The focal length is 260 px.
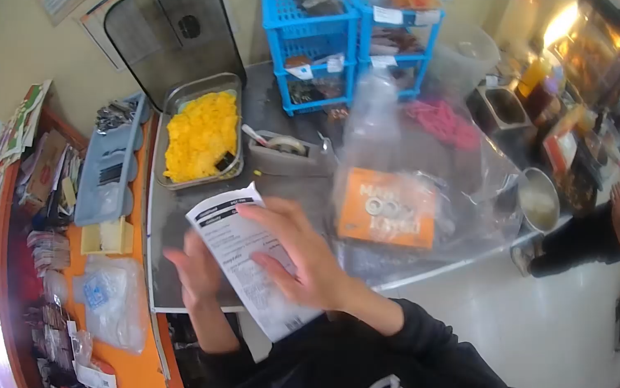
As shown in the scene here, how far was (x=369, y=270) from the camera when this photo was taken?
57.8 centimetres

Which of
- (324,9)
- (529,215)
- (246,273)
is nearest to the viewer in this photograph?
(246,273)

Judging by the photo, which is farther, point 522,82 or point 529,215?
point 522,82

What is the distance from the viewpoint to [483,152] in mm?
300

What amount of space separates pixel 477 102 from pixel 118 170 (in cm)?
119.0

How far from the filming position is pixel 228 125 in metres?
0.677

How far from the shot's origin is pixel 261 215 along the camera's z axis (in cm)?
23.9

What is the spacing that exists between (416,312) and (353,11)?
0.572m

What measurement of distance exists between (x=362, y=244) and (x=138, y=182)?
741 mm

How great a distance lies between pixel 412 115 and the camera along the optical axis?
0.698 metres

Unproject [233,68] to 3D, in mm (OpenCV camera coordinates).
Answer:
(-302, -489, 878)

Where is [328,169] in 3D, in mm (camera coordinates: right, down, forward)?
(47, -61, 627)

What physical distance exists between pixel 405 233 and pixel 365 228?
9.3 centimetres

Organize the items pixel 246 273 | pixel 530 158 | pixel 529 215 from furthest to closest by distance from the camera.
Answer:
pixel 530 158
pixel 529 215
pixel 246 273

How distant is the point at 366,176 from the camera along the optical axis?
605 millimetres

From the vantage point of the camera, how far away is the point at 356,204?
584 mm

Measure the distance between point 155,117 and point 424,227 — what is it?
3.267 feet

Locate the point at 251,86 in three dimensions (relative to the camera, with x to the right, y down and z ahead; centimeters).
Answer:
(-19.6, -35.2, 77.3)

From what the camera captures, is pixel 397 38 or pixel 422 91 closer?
pixel 397 38

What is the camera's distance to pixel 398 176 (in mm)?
593

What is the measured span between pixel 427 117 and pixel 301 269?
64.2 centimetres

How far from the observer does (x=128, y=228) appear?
0.612 meters
